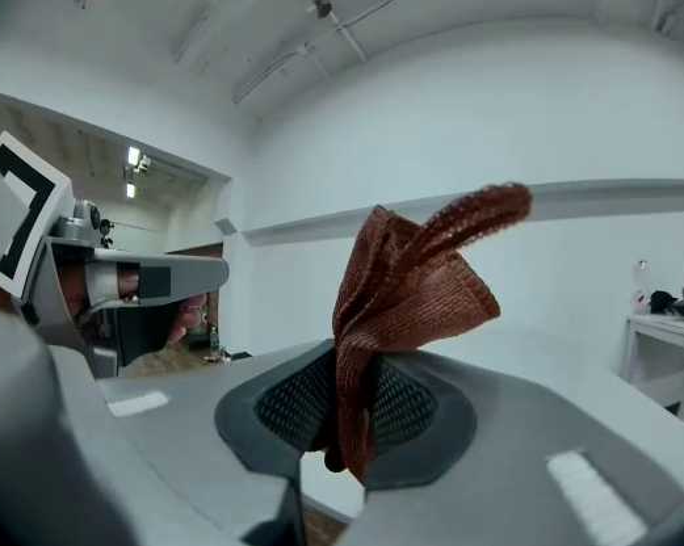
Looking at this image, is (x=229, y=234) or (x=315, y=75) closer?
(x=315, y=75)

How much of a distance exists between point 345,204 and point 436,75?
1112 mm

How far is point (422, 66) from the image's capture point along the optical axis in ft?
2.924

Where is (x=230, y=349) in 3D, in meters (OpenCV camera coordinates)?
(-1.198, 0.846, 1.978)

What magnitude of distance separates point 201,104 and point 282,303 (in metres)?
2.319

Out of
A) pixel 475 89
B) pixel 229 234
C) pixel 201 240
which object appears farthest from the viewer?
pixel 201 240

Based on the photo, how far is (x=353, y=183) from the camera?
3.957ft

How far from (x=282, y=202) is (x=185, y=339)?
1994 millimetres

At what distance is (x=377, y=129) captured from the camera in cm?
110.9

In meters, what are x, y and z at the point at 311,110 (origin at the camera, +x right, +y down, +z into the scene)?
(-0.312, -1.507, 1.494)

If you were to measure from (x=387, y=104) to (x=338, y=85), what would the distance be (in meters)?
0.684

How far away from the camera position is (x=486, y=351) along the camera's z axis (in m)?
0.868

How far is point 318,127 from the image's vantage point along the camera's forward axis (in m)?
1.425

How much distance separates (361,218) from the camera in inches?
52.07

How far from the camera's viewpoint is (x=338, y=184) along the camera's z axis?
4.206 feet

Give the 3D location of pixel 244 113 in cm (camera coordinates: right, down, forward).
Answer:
(-125.2, -192.0, 186.6)

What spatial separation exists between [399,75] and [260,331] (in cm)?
260.0

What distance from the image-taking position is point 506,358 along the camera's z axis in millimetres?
806

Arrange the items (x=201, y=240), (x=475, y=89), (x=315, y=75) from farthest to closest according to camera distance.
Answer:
(x=201, y=240) → (x=315, y=75) → (x=475, y=89)

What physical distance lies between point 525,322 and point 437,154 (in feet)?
3.307

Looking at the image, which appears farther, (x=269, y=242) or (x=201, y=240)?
(x=201, y=240)

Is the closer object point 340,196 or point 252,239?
point 340,196

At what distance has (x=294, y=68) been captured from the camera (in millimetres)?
1318
